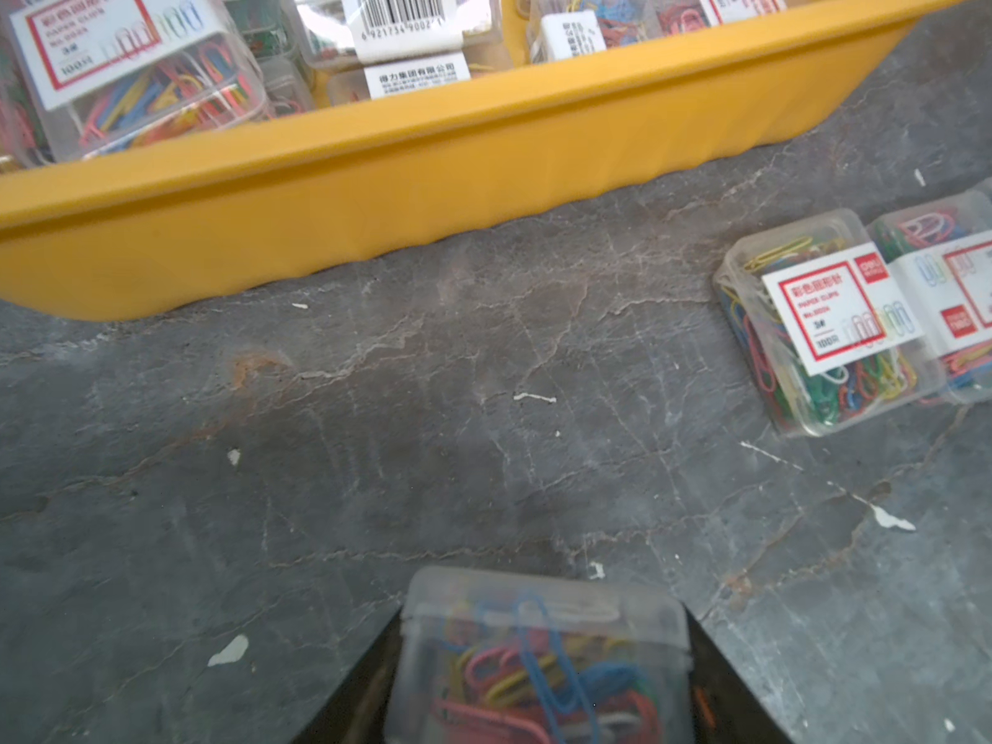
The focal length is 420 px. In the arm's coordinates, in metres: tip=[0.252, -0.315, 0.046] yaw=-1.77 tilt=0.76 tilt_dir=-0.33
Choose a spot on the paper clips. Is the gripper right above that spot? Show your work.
Paper clips: pixel (134, 83)
Spot straight below the gripper: (529, 580)
Offset right in the picture ≈ -0.111 m
Offset up in the picture ≈ 0.124 m
Picture right, in the arm's axes = (cos(yaw), sin(yaw)) = (cos(-1.77), sin(-1.77)) = (-0.198, -0.980)
Picture up, in the arm's axes = (-sin(yaw), cos(yaw)) = (0.980, -0.198)
Move = offset right · picture right + offset up · picture up = -0.111 · (-0.198, -0.980) + 0.124 · (0.980, -0.198) = (0.143, 0.084) m
Target = tip + move = (0.252, -0.315) + (0.143, 0.084) = (0.395, -0.231) m
Distance to move = √(0.143² + 0.084²) = 0.166 m
Lined up (within 0.02 m)? 0.166 ≥ 0.02, so no
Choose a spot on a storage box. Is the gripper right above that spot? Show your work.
Storage box: pixel (403, 180)
Spot straight below the gripper: (529, 580)
Offset right in the picture ≈ -0.039 m
Offset up in the picture ≈ 0.100 m
Picture right, in the arm's axes = (cos(yaw), sin(yaw)) = (cos(-1.77), sin(-1.77)) = (-0.198, -0.980)
Picture up, in the arm's axes = (-sin(yaw), cos(yaw)) = (0.980, -0.198)
Move = offset right · picture right + offset up · picture up = -0.039 · (-0.198, -0.980) + 0.100 · (0.980, -0.198) = (0.106, 0.018) m
Target = tip + move = (0.252, -0.315) + (0.106, 0.018) = (0.358, -0.297) m
Distance to move = √(0.106² + 0.018²) = 0.108 m
Lined up (within 0.02 m)? 0.108 ≥ 0.02, so no
